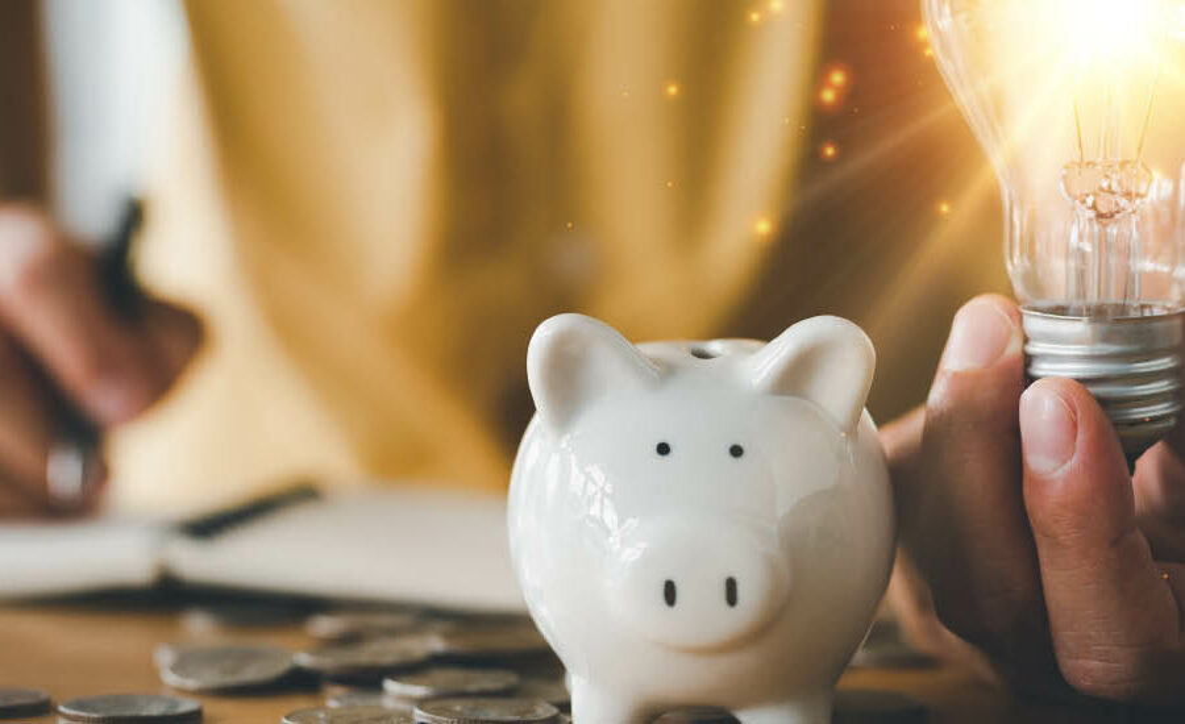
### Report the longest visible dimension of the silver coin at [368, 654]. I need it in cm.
2.5 centimetres

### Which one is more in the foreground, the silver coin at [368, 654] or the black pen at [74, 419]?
the silver coin

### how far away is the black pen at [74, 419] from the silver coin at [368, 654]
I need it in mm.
258 millimetres

